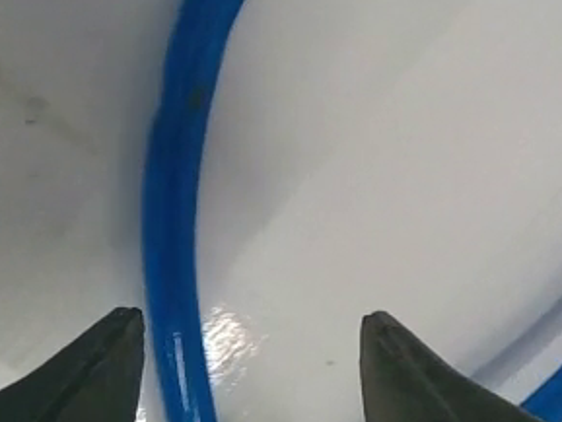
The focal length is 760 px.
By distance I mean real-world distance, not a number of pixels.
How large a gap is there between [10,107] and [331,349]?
0.340 feet

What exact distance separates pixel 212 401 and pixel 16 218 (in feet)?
0.198

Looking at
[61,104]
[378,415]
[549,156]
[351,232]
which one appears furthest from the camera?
[549,156]

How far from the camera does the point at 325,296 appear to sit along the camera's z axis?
19.7 cm

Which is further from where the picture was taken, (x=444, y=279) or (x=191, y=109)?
(x=444, y=279)

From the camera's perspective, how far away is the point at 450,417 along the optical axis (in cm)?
9.2

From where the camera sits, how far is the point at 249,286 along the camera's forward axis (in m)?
0.185

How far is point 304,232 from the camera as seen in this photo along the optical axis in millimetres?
188

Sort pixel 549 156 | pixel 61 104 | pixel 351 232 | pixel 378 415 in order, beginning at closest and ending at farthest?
pixel 378 415, pixel 61 104, pixel 351 232, pixel 549 156

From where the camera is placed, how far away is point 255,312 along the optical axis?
7.42 inches

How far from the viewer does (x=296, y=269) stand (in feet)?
0.624

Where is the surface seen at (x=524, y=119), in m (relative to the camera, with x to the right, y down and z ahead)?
(0.066, -0.025, 0.208)

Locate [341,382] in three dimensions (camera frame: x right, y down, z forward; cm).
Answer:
(1.7, 4.7, 20.8)

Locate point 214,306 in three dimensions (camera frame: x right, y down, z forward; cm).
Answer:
(-1.6, 2.3, 18.3)

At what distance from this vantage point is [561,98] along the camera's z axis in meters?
0.212

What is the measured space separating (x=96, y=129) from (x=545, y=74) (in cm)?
12.3

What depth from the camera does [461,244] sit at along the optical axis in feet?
0.697

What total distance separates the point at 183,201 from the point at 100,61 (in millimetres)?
33

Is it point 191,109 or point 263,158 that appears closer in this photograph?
point 191,109

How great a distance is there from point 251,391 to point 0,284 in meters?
0.071

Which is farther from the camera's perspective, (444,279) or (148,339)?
(444,279)

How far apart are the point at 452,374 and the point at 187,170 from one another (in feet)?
0.240

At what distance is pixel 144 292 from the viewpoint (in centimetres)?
17.3
